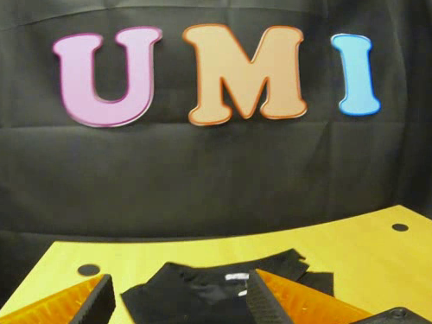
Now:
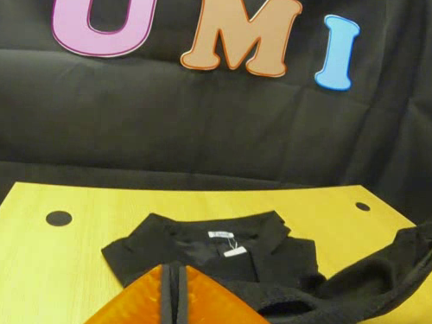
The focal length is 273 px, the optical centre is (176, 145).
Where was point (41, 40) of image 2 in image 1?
[57, 115]
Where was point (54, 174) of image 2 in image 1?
[89, 240]
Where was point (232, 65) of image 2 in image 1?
[246, 113]
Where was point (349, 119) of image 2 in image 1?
[387, 143]
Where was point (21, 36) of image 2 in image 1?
[39, 113]
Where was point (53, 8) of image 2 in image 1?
[60, 83]
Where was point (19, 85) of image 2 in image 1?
[45, 160]
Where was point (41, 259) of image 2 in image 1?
hidden
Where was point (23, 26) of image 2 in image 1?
[39, 103]
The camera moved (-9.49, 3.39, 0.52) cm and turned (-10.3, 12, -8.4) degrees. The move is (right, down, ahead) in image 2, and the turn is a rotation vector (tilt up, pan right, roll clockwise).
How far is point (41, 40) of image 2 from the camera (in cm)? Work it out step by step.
Same point in image 1: (57, 115)
Lens distortion: too large to triangulate
Depth by eye ~ 55.3 cm
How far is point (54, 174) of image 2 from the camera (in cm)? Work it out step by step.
Same point in image 1: (89, 240)
Lens distortion: too large to triangulate
Depth by eye ~ 68.3 cm
